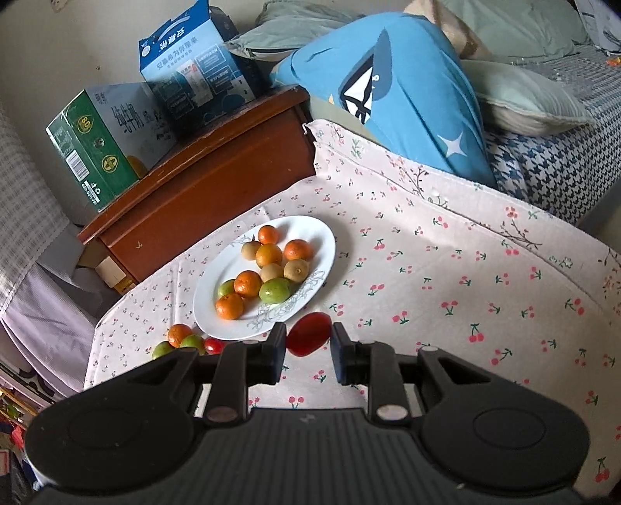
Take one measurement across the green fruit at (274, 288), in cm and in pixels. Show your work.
Actual size ≈ 2.6 cm
Edges: (273, 279), (276, 303)
Size in the image = sqrt((276 - 273)^2 + (303 - 279)^2) = 24 px
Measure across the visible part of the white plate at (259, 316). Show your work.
Actual size ≈ 20.0 cm
Edges: (197, 323), (331, 232)
Size in the image = sqrt((331 - 197)^2 + (323 - 232)^2) = 162 px
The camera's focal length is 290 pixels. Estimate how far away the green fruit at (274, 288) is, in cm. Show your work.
Depth = focal length * actual size / size in the image = 290 * 2.6 / 24 = 31.4 cm
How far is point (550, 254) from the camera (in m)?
0.170
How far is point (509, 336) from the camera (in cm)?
17.3
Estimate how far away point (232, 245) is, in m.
0.433
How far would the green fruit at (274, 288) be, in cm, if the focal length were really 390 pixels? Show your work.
Depth = focal length * actual size / size in the image = 390 * 2.6 / 24 = 42.2 cm
